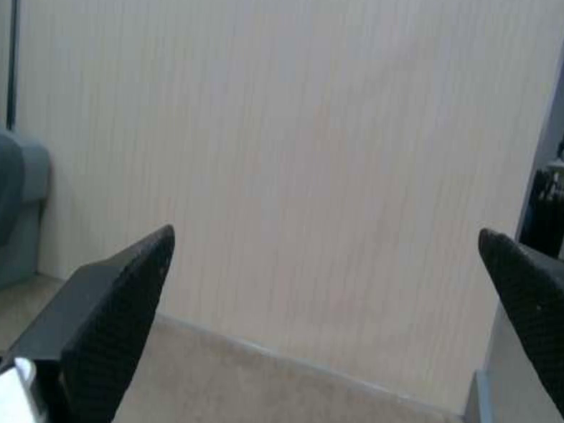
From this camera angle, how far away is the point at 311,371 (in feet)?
3.15

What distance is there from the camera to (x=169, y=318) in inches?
39.55

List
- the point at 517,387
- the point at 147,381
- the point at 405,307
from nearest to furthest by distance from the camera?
1. the point at 147,381
2. the point at 405,307
3. the point at 517,387

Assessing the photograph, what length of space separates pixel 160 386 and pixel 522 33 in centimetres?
100.7

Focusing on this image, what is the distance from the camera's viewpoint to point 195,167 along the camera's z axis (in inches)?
37.26

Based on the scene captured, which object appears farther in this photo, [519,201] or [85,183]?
[85,183]

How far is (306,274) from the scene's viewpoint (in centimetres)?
93.8

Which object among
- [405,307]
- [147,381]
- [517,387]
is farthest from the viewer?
[517,387]

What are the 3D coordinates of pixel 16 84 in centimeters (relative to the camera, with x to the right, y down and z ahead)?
(-73.0, -26.1, 99.4)

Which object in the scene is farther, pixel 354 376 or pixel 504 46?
pixel 354 376

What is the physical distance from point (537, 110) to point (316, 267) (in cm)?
60.1

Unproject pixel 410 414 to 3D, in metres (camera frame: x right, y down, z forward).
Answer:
(0.340, 0.405, 0.896)

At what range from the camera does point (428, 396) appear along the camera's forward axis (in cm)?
93.1

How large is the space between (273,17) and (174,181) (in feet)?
1.36

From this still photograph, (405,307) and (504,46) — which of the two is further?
(405,307)

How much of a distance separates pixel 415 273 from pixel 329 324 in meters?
0.25

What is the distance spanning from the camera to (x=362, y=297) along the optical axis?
92.2 centimetres

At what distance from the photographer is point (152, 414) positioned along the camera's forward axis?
690mm

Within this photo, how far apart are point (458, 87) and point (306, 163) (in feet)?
1.27

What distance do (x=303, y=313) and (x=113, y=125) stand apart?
0.64m

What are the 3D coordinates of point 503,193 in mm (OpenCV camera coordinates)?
(544, -34, 832)

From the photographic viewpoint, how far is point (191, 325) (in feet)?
3.30

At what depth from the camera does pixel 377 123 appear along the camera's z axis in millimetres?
858
